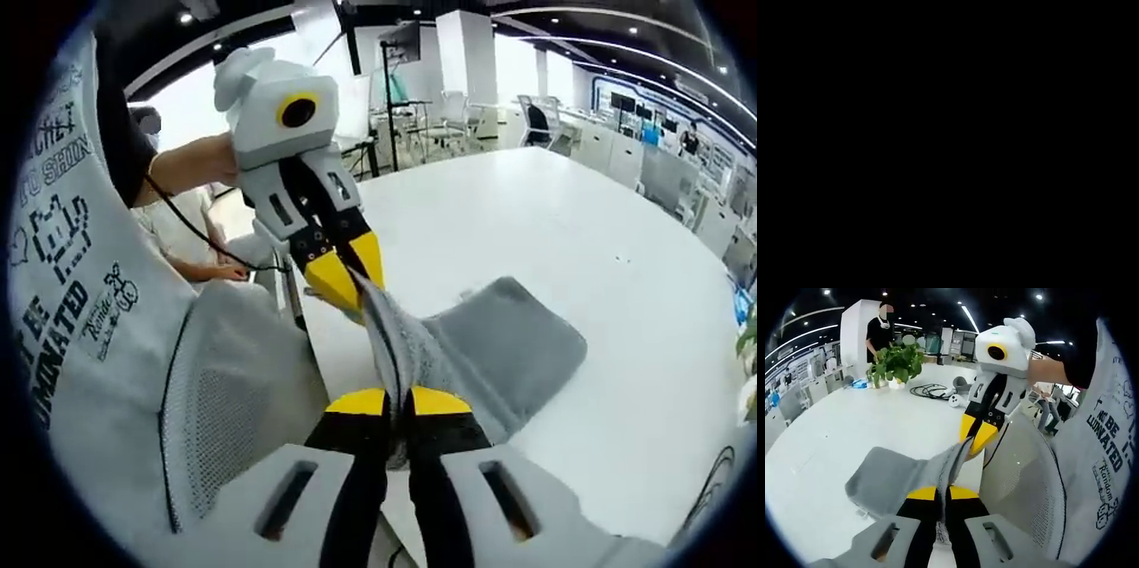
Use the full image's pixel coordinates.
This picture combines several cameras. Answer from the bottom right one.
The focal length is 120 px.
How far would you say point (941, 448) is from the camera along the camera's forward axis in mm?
380

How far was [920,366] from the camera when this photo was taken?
0.626 metres

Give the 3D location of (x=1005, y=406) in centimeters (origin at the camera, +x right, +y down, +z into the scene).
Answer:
(7.6, -3.1, 14.8)

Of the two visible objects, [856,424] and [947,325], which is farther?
[947,325]

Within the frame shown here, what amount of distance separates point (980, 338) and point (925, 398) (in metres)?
0.551

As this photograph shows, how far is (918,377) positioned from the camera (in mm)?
950

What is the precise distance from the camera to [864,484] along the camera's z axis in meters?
0.240

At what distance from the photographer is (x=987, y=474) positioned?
1.058 ft

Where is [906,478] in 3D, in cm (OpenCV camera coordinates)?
(-10.2, 11.9, 28.1)

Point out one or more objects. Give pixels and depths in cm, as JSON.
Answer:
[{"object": "grey towel", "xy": [890, 478], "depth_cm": 27.2}]

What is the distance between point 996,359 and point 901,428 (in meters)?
0.387

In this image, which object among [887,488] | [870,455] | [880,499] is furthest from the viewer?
[870,455]

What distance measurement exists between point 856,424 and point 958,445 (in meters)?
0.473

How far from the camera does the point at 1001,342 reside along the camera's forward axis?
10.7cm

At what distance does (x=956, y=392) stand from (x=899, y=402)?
1.118 feet

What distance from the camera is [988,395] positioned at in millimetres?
176

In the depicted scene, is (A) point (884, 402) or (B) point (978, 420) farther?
(A) point (884, 402)

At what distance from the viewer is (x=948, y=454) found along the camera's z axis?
14.3 centimetres
